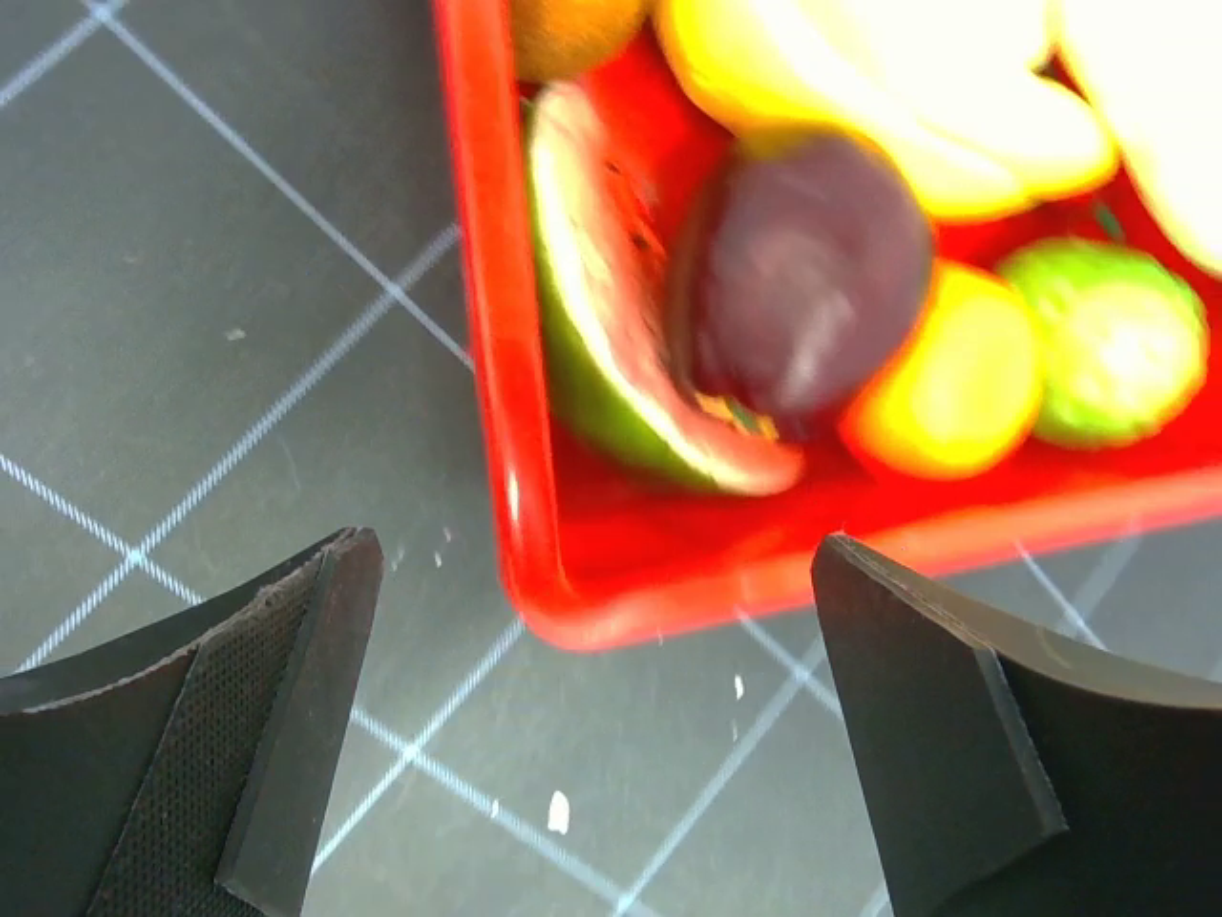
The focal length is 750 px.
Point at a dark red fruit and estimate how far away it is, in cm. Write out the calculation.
Pixel: (804, 253)
Edge pixels: (733, 398), (867, 147)
Size in pixels = √((867 - 733)² + (398 - 147)²) = 285 px
Physical size ≈ 7.5 cm
Depth = focal length × physical size / size in pixels = 750 × 7.5 / 285 = 19.7 cm
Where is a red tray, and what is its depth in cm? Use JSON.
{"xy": [613, 558], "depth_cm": 20.8}
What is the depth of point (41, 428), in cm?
20.3
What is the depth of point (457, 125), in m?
0.159
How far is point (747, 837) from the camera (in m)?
0.292
